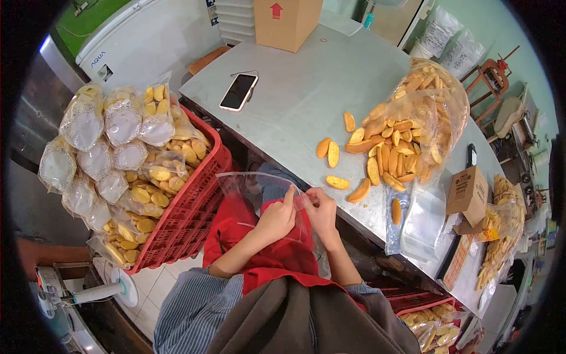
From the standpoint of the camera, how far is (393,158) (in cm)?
51.3

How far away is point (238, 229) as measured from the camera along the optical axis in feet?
1.758

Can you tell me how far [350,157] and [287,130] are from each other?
211mm

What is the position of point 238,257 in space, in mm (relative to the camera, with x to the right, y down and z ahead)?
(-95, 153, 328)

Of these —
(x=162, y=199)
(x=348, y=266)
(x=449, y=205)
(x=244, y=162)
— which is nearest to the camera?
(x=348, y=266)

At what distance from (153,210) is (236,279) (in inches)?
13.03

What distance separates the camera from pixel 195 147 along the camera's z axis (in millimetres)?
458

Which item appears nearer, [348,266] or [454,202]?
[348,266]

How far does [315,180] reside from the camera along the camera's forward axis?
0.509 metres

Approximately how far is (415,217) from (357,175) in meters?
0.269

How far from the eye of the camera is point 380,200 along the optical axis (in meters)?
0.511

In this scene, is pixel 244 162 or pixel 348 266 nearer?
pixel 348 266

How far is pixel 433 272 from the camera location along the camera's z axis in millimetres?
447

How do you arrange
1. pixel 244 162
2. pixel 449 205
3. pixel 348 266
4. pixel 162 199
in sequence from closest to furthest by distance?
pixel 348 266 → pixel 162 199 → pixel 449 205 → pixel 244 162

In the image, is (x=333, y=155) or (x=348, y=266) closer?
(x=348, y=266)

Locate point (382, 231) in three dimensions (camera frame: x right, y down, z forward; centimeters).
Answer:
(29.2, 15.7, 48.0)

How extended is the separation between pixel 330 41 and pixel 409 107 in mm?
511

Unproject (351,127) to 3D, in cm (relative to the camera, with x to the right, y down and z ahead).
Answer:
(21.3, -17.3, 55.3)

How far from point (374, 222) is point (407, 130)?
0.360 metres

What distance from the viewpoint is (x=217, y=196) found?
73.5 cm

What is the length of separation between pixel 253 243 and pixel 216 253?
0.232m

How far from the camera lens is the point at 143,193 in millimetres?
406

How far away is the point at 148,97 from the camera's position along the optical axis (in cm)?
36.6
